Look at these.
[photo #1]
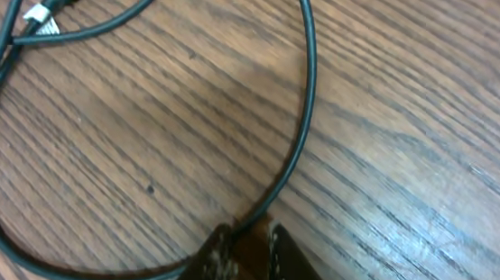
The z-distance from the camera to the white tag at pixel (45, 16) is 4.8 inches.
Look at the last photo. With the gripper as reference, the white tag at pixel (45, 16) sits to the left.
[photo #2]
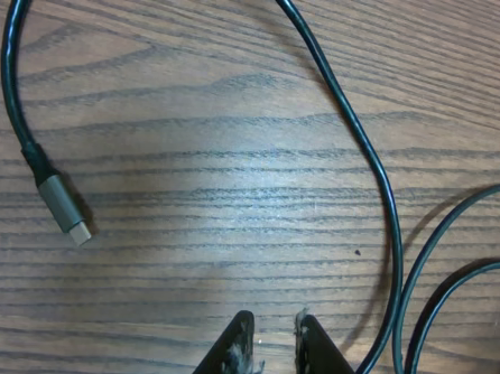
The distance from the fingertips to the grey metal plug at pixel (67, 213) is 3.8 inches.
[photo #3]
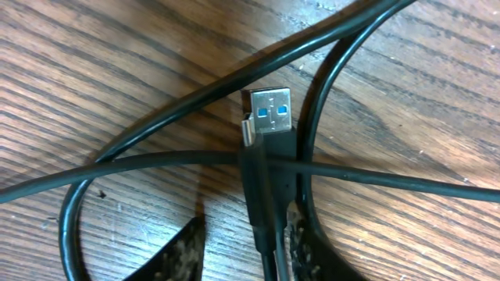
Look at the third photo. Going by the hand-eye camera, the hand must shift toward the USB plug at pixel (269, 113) up.
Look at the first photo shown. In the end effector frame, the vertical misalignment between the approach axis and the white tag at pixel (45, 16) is 2.5 inches up.
